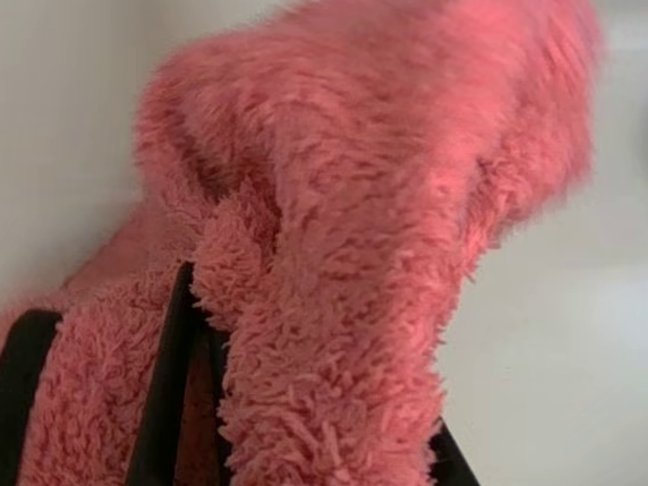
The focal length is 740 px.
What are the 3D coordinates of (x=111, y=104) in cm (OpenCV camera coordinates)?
(-7.7, -5.0, 26.1)

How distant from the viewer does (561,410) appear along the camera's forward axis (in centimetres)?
34.7

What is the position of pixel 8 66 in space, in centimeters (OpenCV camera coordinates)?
(-11.4, -6.4, 25.6)

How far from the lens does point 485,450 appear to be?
1.063 feet

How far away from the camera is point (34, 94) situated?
0.840 feet

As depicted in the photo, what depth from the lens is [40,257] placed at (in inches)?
9.48

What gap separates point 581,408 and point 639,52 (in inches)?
7.49

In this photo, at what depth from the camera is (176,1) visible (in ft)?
0.931

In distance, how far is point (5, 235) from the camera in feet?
0.788

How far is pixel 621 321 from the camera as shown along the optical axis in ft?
1.238

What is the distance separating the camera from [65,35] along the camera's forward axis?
26.4 cm

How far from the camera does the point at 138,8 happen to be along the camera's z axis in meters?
0.274

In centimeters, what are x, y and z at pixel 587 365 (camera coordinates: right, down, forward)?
(12.0, 5.8, 36.2)
